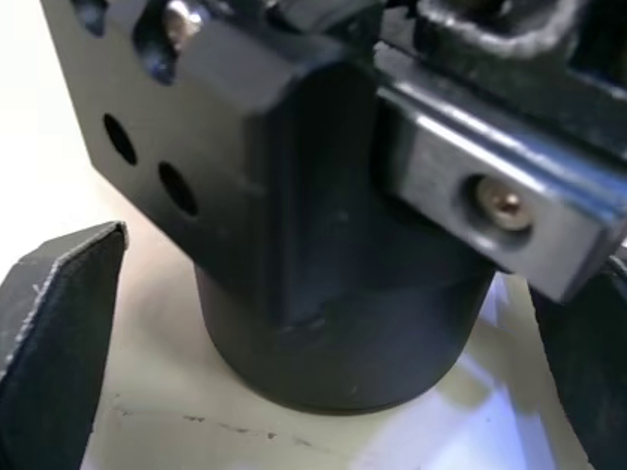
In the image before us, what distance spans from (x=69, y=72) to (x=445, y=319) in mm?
56

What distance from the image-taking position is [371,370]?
0.273ft

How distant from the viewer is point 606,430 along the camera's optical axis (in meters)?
0.076

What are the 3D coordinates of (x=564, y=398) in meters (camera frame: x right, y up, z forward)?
(0.035, -0.023, 0.085)

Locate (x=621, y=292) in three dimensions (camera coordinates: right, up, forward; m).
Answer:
(0.037, -0.007, 0.073)

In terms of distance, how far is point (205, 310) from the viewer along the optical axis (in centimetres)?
9.6

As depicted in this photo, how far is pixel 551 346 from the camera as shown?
89mm

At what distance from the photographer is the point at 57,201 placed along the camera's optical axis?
0.117m

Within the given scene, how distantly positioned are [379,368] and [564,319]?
0.089 feet

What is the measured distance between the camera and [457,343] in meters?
0.090

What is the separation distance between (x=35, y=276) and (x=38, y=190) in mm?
53

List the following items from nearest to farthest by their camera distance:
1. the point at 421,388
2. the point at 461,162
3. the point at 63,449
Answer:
the point at 461,162 → the point at 63,449 → the point at 421,388

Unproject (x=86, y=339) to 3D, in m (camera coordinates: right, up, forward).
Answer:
(-0.031, -0.014, 0.080)

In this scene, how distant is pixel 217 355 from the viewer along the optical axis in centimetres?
9.9

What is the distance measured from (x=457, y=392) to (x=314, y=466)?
2.6 centimetres

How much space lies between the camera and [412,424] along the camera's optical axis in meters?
0.093

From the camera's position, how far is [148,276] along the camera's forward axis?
108mm

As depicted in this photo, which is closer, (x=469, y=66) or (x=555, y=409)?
(x=469, y=66)

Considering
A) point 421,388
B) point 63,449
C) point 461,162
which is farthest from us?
point 421,388

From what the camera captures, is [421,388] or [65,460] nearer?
[65,460]

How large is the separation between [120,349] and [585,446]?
0.233 ft

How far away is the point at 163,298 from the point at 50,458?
1.60 inches
